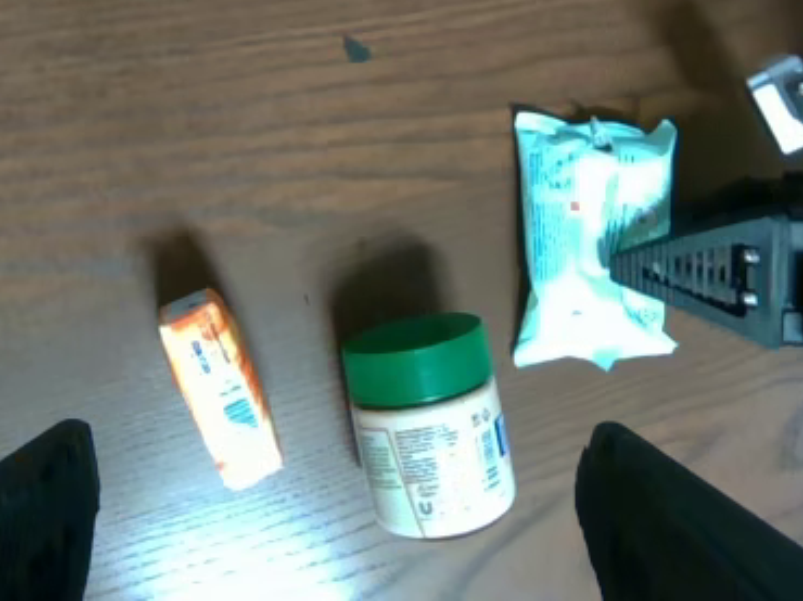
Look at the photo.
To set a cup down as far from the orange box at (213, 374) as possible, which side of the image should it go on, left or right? right
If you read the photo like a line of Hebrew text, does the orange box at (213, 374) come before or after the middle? after
